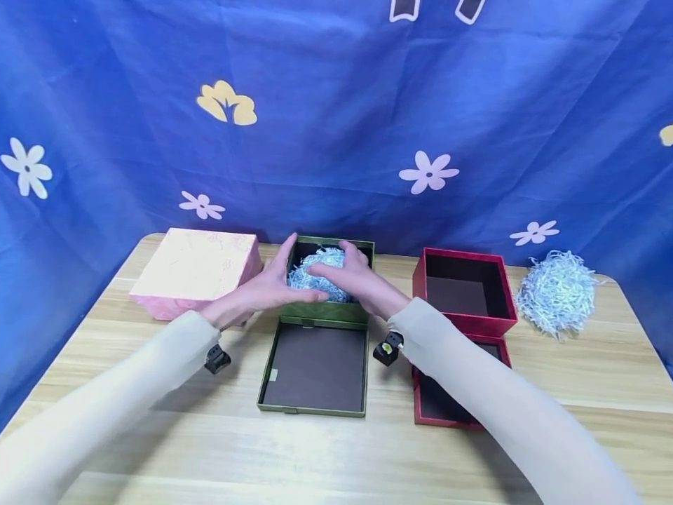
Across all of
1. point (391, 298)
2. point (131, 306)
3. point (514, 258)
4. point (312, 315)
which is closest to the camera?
point (391, 298)

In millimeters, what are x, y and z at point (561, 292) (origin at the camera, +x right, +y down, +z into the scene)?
(397, 79, 559)

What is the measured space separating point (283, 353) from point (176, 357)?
18.4cm

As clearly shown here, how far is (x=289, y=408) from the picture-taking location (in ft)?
1.524

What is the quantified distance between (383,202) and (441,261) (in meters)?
0.265

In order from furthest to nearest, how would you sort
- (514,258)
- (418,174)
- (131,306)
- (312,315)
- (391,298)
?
(514,258) → (131,306) → (312,315) → (418,174) → (391,298)

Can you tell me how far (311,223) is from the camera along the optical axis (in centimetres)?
61.7

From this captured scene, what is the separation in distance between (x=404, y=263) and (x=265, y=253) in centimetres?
28.8

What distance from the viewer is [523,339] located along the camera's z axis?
1.939 feet

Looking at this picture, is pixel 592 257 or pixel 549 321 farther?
pixel 592 257

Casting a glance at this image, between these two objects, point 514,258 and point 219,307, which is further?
point 514,258

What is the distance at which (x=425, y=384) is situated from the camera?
1.554ft

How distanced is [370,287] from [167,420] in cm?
35.4

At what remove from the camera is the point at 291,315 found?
54.5cm

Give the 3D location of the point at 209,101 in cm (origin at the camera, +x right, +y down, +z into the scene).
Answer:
(-15.7, -20.8, 42.1)

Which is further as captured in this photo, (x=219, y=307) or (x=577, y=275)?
(x=577, y=275)

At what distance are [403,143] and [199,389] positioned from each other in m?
0.501

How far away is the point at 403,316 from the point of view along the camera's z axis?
1.302 feet

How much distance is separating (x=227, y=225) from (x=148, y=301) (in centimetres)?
20.4

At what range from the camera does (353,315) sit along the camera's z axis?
0.545 metres

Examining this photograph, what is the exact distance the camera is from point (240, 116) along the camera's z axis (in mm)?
429

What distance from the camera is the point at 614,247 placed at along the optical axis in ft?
2.004

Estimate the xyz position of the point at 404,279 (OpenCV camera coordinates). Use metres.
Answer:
(0.140, 0.062, 0.670)
